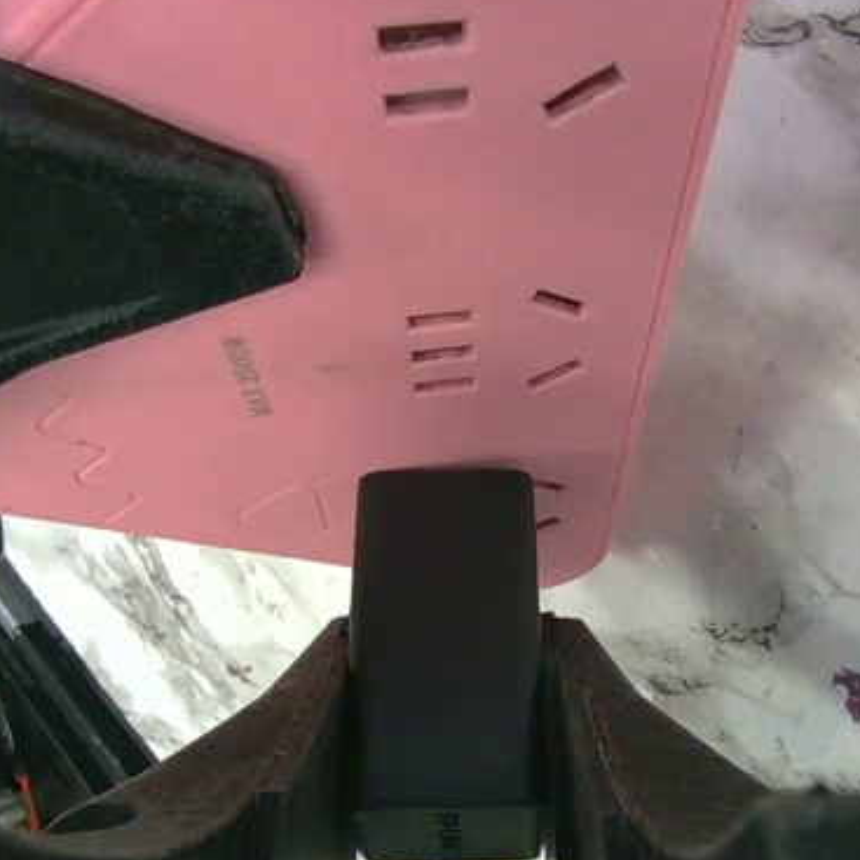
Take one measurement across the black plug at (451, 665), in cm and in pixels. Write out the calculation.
Actual span: about 2.5 cm
Edge pixels: (349, 668), (539, 663)
Span in pixels = sqrt((539 - 349)^2 + (668 - 663)^2) = 190 px
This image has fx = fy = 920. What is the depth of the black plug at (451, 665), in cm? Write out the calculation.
Depth = focal length * actual span / span in pixels = 920 * 2.5 / 190 = 12.1 cm
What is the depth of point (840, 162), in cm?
14.3
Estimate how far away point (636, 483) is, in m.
0.181
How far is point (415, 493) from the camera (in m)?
0.129
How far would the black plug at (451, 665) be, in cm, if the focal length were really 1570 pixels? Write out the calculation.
Depth = focal length * actual span / span in pixels = 1570 * 2.5 / 190 = 20.7 cm
